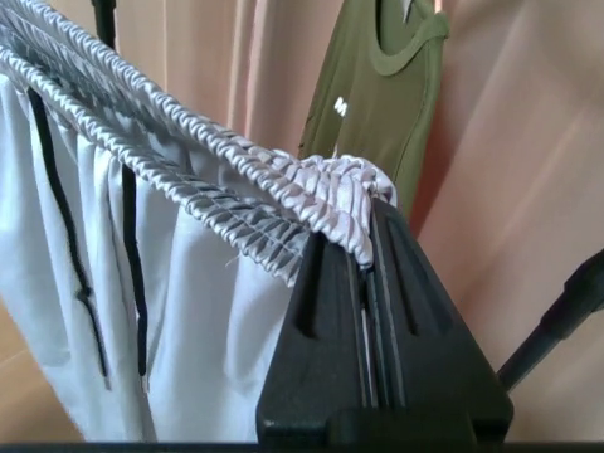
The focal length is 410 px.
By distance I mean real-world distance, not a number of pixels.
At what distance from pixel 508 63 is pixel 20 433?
110.8 centimetres

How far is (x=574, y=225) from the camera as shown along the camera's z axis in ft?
1.473

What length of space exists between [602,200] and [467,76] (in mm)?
200

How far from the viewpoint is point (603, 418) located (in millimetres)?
579

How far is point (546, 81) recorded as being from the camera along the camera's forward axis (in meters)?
0.389

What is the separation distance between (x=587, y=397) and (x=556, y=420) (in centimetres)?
8.5

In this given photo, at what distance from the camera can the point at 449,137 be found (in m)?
0.475

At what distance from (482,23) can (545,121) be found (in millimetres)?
121

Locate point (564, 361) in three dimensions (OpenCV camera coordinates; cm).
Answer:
(38.0, 19.6, 55.9)

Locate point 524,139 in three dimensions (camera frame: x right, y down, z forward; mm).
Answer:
(244, -96, 430)

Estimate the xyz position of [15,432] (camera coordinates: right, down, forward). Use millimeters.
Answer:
(-598, 431, 878)

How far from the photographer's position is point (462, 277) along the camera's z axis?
22.78 inches

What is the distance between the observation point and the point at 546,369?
0.586 meters

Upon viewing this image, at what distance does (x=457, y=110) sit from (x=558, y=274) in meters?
0.246

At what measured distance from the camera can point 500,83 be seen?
414 millimetres

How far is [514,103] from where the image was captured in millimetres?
417

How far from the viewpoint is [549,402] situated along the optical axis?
61.8cm
